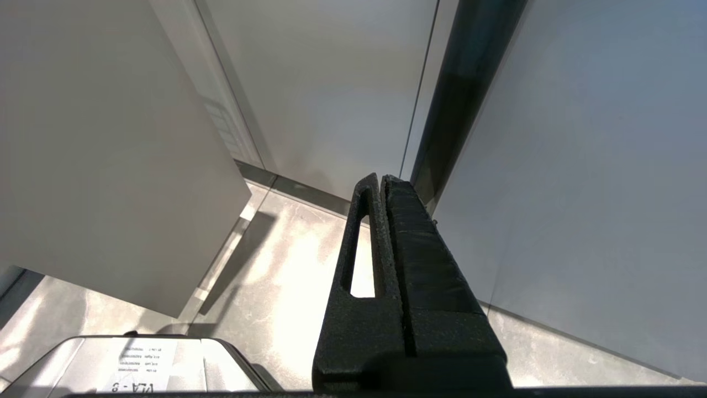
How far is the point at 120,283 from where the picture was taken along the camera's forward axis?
0.517 meters

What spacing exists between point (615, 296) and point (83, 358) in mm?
792

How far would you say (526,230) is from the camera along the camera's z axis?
45.9 centimetres

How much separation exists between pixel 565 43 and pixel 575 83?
0.036 metres

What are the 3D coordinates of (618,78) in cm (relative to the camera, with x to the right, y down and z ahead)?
(19.3, -8.8, 25.4)

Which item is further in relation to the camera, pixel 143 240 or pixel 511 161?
pixel 143 240

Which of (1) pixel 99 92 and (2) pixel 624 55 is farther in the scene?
(1) pixel 99 92

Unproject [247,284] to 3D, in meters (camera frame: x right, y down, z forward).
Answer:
(-0.241, 0.192, 0.814)

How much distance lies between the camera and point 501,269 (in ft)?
1.910

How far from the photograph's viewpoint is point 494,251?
1.776 ft

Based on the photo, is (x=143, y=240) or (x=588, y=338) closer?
(x=143, y=240)

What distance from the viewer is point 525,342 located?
0.748m

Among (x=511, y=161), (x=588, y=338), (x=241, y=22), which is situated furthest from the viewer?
(x=588, y=338)

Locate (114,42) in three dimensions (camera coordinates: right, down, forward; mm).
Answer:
(-252, -167, 374)

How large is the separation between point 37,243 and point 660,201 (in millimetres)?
632

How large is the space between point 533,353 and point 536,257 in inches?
14.06

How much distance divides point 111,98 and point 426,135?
39.2 centimetres

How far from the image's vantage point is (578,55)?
0.252 metres

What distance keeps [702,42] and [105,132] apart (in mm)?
533

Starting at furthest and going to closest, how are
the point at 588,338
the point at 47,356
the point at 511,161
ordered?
the point at 588,338 > the point at 47,356 > the point at 511,161

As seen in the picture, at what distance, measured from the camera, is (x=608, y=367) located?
71.8 cm

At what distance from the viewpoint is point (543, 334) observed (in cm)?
74.7

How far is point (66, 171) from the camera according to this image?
0.378m
